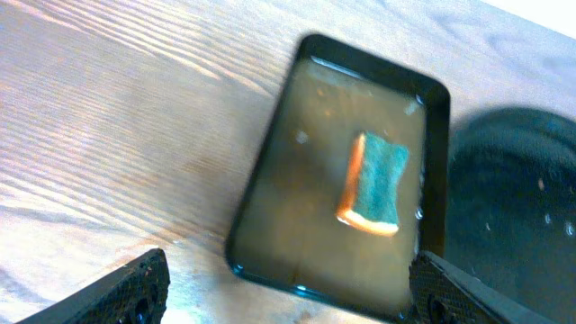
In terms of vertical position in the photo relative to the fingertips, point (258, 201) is further up.
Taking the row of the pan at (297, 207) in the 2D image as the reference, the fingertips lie below it.
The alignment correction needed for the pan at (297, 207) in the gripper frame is 0.7 cm right and 9.1 cm down.
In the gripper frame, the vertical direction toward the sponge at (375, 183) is down.
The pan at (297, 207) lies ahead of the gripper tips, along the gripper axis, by 16.4 cm.
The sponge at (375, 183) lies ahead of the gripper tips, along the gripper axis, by 17.3 cm.
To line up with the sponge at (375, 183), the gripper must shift right.
